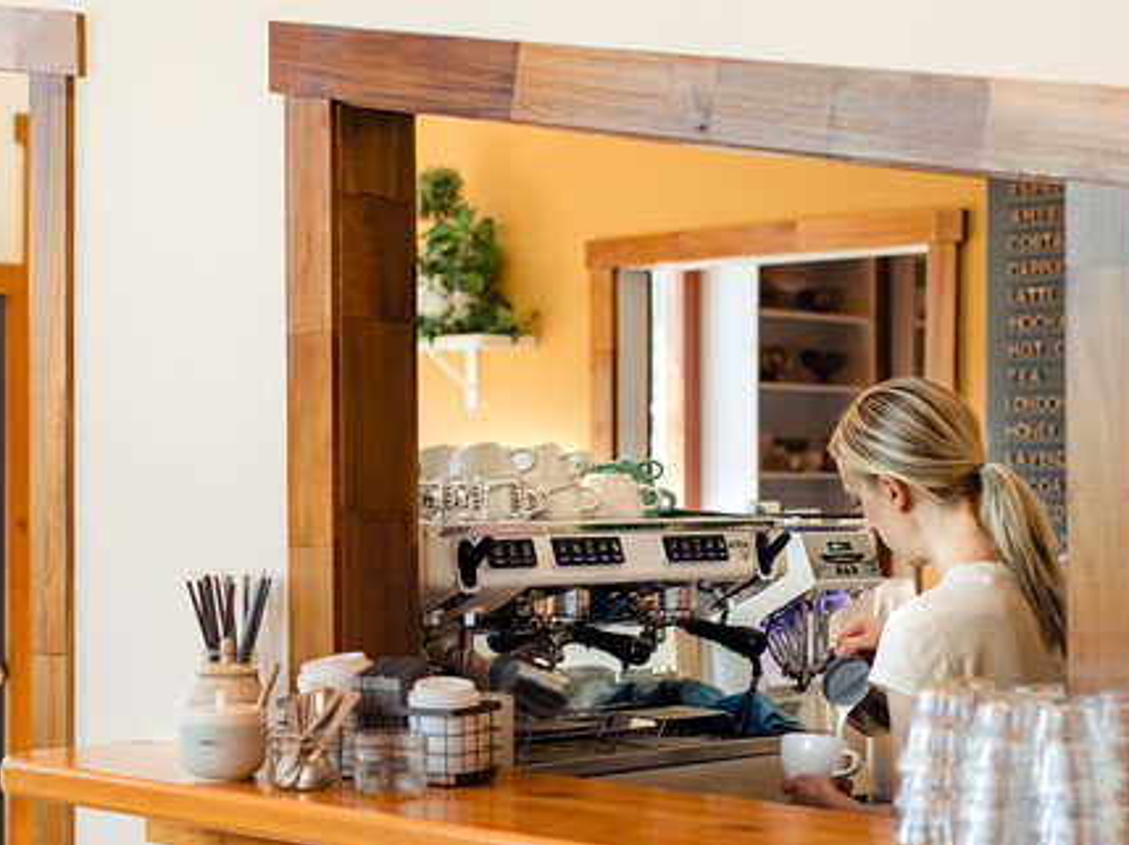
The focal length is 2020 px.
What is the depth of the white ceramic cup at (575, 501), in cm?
361.7
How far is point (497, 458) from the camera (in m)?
3.51
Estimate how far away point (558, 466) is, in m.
3.61
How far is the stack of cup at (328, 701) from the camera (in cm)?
290.6
